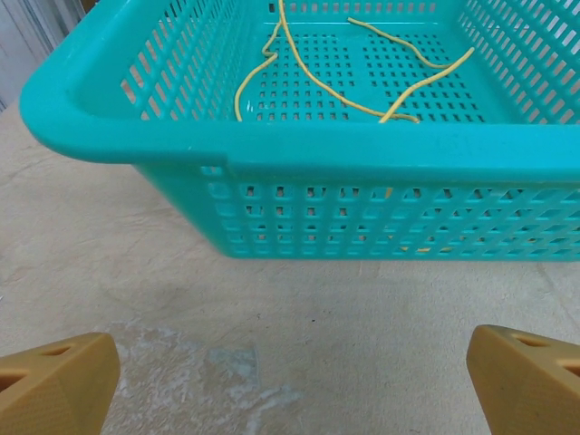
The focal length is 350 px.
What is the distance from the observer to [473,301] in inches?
6.62

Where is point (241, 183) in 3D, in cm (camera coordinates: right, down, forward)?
(-1.4, -1.0, 11.0)

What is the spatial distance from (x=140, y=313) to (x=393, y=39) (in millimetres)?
319

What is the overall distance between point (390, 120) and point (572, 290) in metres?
0.164

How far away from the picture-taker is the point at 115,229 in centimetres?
20.1

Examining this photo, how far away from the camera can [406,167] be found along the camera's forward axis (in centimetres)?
8.0

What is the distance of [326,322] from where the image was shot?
0.163 meters

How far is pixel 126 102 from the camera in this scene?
0.412ft

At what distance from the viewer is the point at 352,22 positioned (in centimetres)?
35.1

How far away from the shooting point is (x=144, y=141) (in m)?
0.083

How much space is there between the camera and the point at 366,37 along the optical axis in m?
0.340

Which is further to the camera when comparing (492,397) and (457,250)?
(457,250)

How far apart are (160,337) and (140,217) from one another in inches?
3.04

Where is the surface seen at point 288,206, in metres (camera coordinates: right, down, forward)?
(0.001, -0.003, 0.126)

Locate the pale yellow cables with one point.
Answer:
(397, 39)

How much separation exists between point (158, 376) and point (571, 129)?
0.164m

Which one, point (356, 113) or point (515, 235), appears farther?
point (356, 113)
